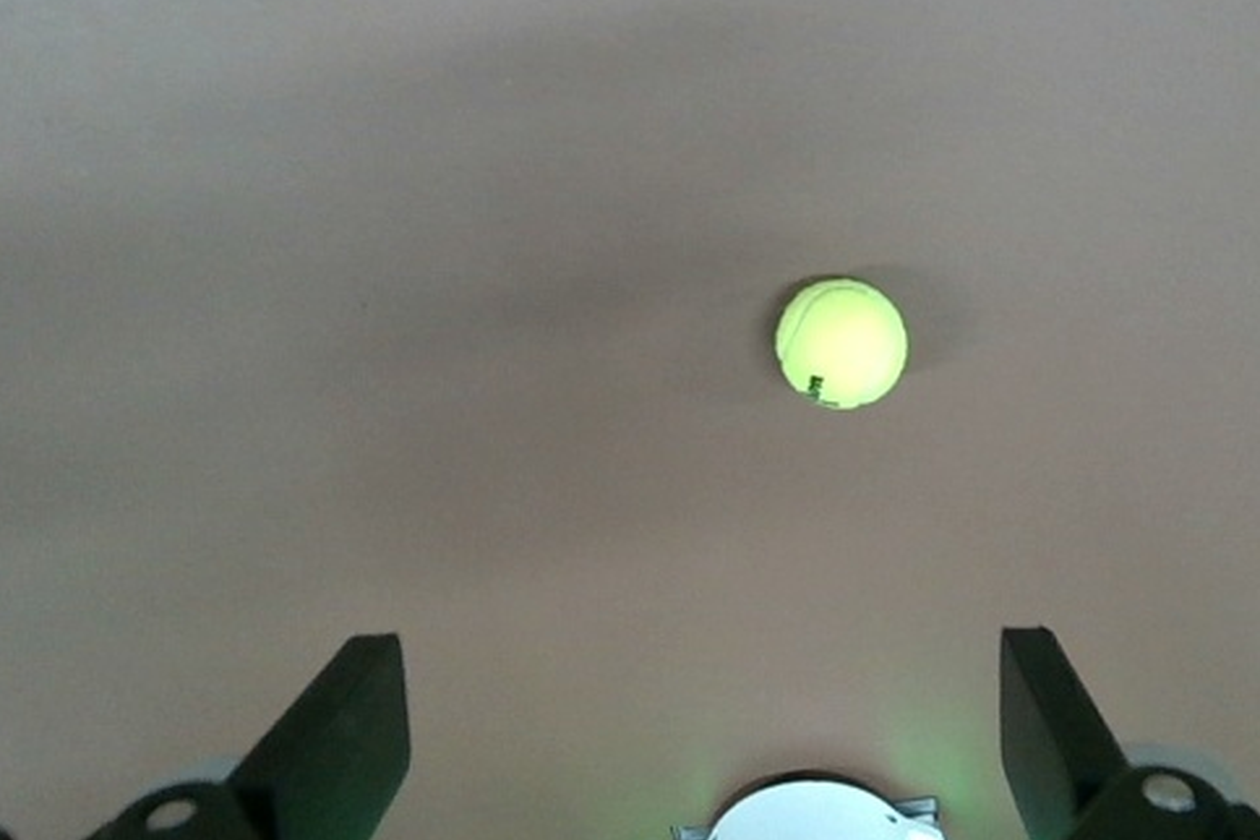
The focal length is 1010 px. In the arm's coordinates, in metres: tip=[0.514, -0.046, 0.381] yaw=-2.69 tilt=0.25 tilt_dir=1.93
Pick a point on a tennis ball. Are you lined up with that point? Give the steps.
Tennis ball: at (843, 343)
Going straight down, the gripper lands at: (757, 131)
Error right in the picture ≈ 0.042 m
Error up in the picture ≈ -0.095 m
Picture right, in the arm's axes = (cos(yaw), sin(yaw)) = (cos(-2.69), sin(-2.69)) = (-0.900, -0.436)
Picture up, in the arm's axes = (-sin(yaw), cos(yaw)) = (0.436, -0.900)
Move = error right * picture right + error up * picture up = 0.042 * (-0.900, -0.436) + (-0.095) * (0.436, -0.900) = (-0.079, 0.067) m
Target = tip + move = (0.514, -0.046) + (-0.079, 0.067) = (0.435, 0.021) m
Distance to move = sqrt((-0.079)^2 + 0.067^2) = 0.104 m
Lined up (within 0.02 m)? 0.104 >= 0.02, so no
